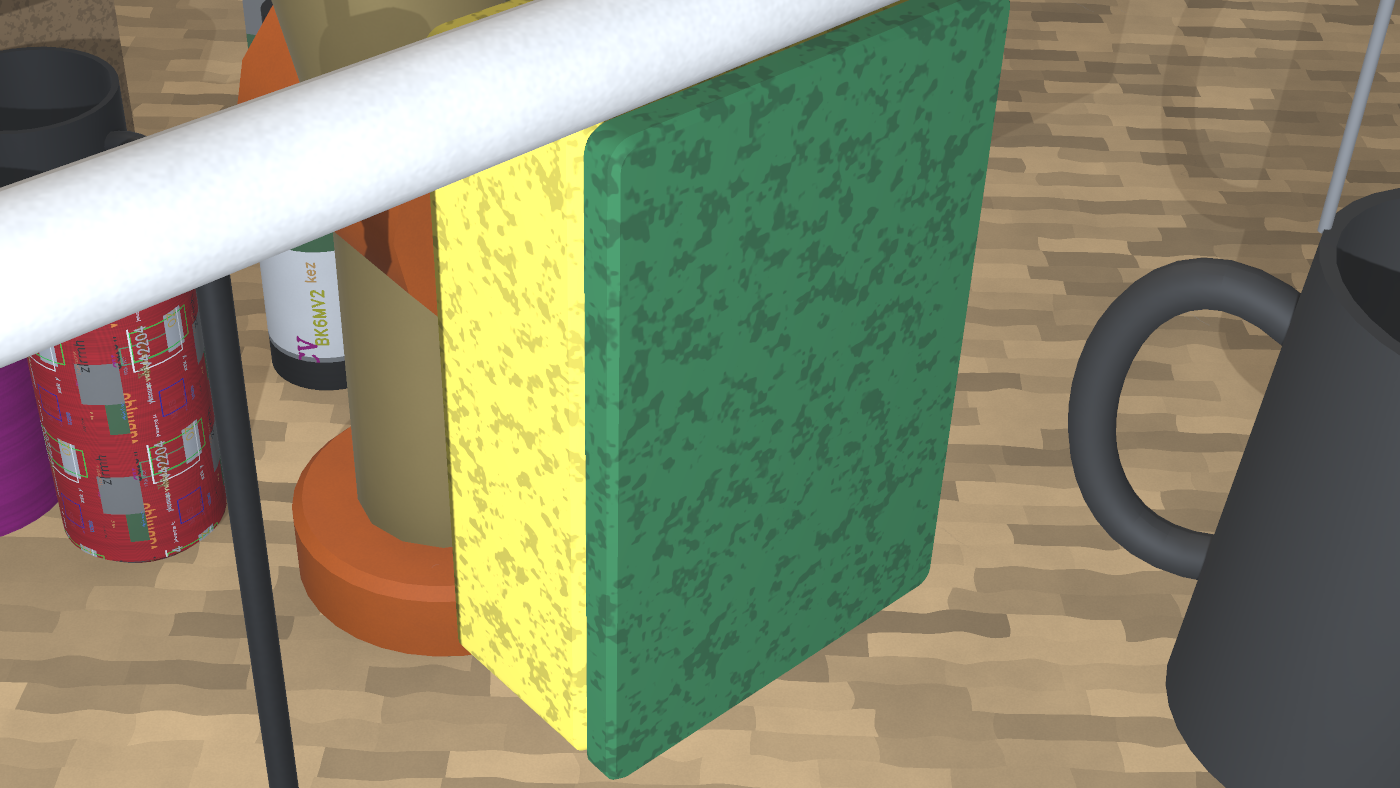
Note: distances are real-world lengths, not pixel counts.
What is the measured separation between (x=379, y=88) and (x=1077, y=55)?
3.231 ft

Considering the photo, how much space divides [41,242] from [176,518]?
1.927 feet

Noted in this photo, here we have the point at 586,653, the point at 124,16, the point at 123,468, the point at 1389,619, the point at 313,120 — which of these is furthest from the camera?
the point at 124,16

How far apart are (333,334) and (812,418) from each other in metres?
0.58

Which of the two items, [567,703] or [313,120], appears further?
[567,703]

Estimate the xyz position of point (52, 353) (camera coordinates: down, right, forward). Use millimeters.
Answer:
(-14, -227, 662)

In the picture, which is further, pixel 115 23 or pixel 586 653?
pixel 115 23

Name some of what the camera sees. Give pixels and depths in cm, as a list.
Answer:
- sponge [711,371]: 22.8 cm

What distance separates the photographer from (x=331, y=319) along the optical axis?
0.80 meters

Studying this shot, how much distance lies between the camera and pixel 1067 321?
882mm

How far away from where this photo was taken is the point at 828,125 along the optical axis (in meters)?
0.22

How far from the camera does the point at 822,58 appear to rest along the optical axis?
21.6cm

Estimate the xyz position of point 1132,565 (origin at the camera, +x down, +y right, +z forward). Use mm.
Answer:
(68, 171, 746)

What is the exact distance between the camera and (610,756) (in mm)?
255

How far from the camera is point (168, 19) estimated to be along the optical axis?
1.10 metres

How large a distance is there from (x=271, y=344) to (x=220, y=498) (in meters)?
0.11

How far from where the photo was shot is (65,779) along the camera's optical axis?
63.9 centimetres

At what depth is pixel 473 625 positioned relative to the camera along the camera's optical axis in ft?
0.89
